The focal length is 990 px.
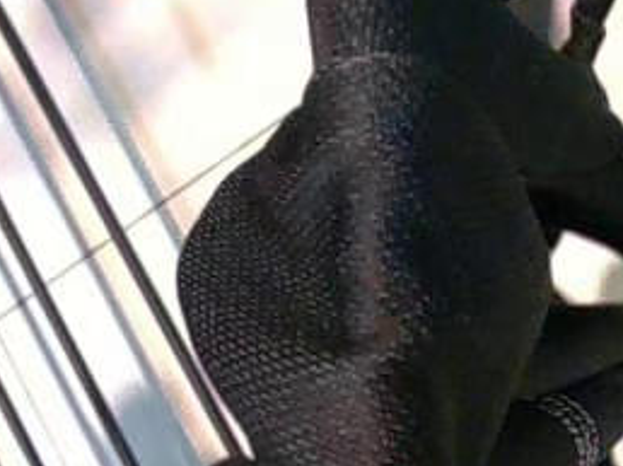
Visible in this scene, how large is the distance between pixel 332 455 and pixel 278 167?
0.032 m

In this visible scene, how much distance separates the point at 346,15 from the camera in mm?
109

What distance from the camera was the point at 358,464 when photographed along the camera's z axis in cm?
7.3

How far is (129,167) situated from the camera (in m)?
1.040

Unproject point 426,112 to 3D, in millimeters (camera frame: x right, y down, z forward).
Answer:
(11, -11, 93)

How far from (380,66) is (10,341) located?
3.498ft

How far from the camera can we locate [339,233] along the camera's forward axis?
0.282 feet

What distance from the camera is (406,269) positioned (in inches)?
3.24

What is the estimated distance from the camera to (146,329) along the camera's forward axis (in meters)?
1.036

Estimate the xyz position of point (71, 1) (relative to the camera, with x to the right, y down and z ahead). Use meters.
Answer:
(-0.256, -0.246, 1.060)

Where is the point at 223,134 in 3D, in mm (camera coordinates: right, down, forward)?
(-89, -99, 1005)

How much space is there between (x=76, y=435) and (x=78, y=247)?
8.24 inches

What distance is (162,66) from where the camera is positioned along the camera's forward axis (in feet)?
3.364

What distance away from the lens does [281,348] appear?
0.266 feet

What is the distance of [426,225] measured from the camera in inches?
3.41
